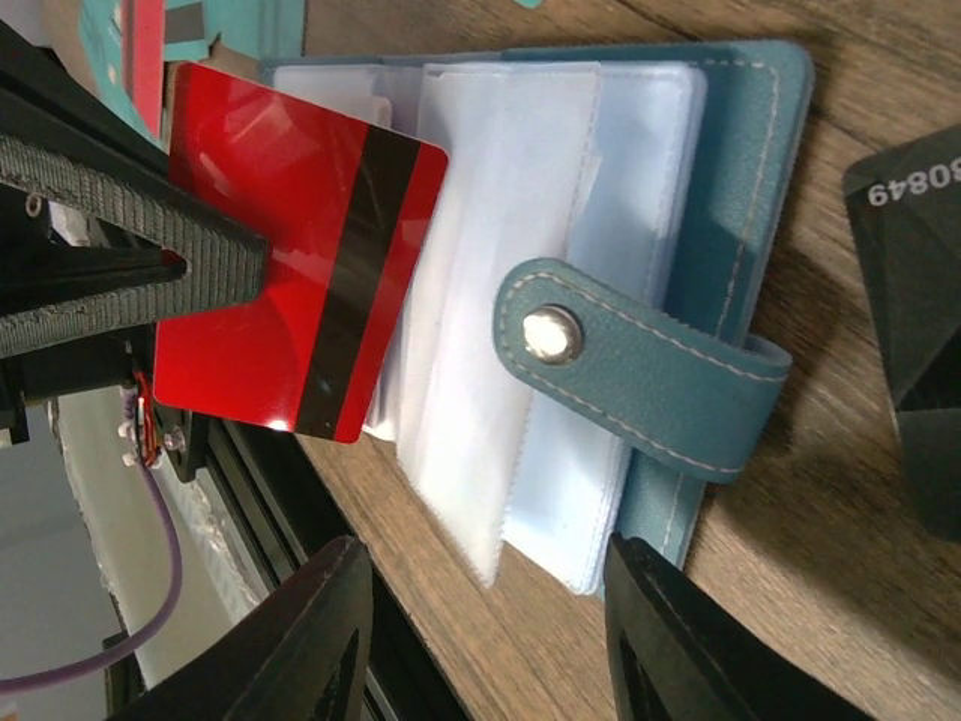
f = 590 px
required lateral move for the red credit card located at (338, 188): left
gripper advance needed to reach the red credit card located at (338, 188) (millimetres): 55
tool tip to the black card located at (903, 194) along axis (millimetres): 8
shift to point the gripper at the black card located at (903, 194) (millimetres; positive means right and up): 55, 59
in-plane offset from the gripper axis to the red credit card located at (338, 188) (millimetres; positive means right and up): -32, 52
